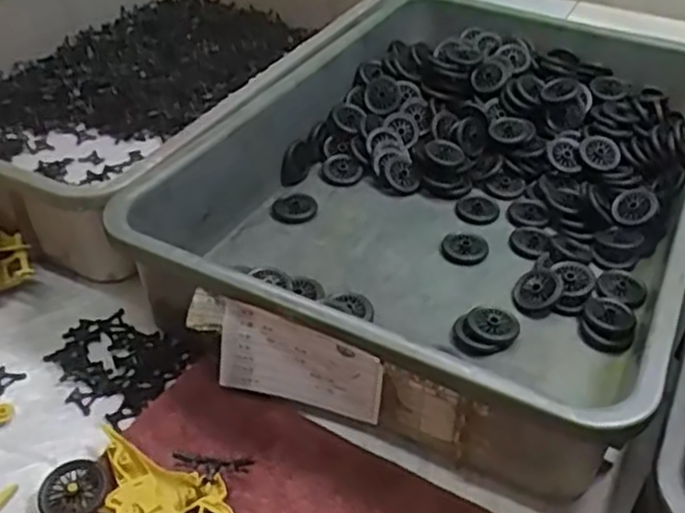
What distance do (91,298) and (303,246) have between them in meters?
0.171

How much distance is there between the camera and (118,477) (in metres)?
0.429

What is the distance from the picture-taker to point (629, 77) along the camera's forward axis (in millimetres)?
744

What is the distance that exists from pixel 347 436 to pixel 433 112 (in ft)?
1.210

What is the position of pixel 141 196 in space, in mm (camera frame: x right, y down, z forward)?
(-139, -41, 506)

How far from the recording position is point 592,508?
42.9 centimetres

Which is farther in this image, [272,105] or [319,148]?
[319,148]

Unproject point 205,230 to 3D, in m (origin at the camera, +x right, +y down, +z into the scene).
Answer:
(-0.110, -0.021, 0.586)

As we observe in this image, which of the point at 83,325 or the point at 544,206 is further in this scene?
the point at 544,206

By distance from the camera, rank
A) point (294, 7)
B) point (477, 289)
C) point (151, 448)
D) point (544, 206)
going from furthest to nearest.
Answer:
1. point (294, 7)
2. point (544, 206)
3. point (477, 289)
4. point (151, 448)

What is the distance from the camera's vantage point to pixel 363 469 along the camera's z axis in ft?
1.474

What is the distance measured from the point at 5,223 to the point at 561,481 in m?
0.457

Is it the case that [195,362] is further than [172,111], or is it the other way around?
[172,111]

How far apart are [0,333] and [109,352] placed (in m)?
0.090

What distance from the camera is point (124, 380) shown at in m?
0.497

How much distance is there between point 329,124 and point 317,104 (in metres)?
0.034

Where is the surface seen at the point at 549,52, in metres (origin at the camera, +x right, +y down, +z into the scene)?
(0.226, -0.222, 0.781)

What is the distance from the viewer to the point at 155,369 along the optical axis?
19.70 inches

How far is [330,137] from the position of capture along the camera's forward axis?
27.94 inches

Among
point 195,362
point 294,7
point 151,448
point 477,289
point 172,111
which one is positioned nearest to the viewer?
point 151,448

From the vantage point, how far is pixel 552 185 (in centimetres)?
65.6

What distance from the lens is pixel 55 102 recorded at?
763mm

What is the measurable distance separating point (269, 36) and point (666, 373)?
0.667m
